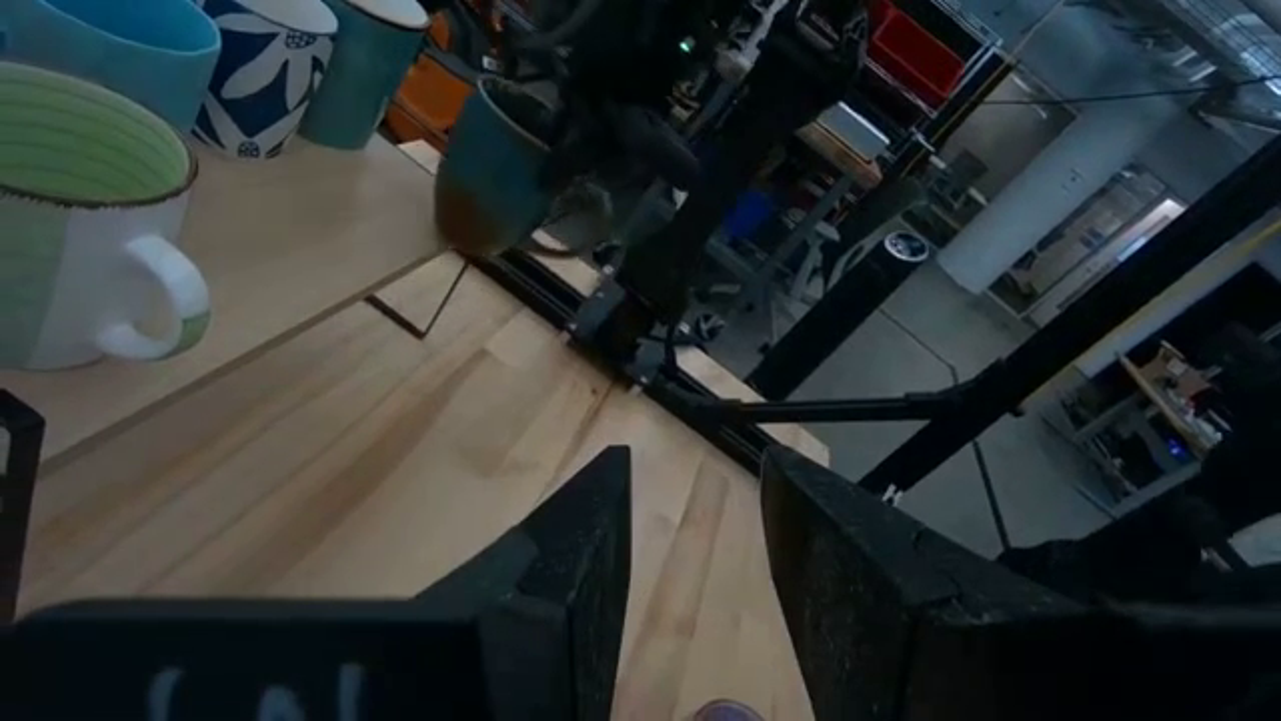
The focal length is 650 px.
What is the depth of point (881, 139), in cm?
257.7
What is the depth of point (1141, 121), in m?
4.759
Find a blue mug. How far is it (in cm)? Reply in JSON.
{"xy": [277, 33], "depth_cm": 38.9}
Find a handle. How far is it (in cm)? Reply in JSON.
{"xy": [123, 341], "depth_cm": 27.0}
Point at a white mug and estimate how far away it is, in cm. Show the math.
Pixel: (95, 159)
Endpoints: (105, 89), (105, 355)
Size in pixels = 355 - 89 = 266 px
Physical size: about 11.0 cm
Distance = focal length * physical size / size in pixels = 650 * 11.0 / 266 = 26.9 cm
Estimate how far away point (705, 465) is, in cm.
77.6
